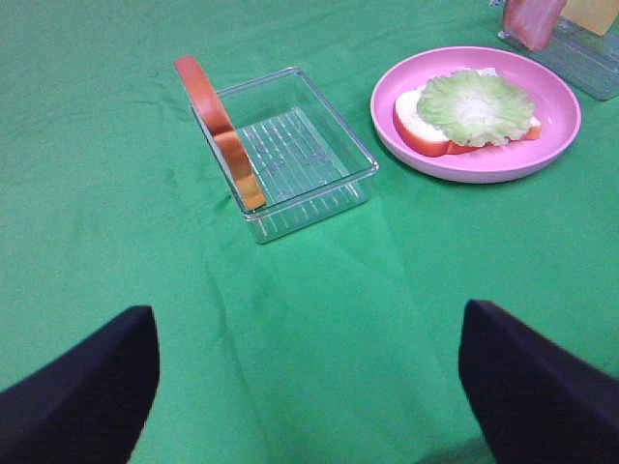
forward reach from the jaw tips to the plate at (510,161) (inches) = 14.4
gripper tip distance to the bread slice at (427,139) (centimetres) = 39.8
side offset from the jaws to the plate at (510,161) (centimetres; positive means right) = 20.9
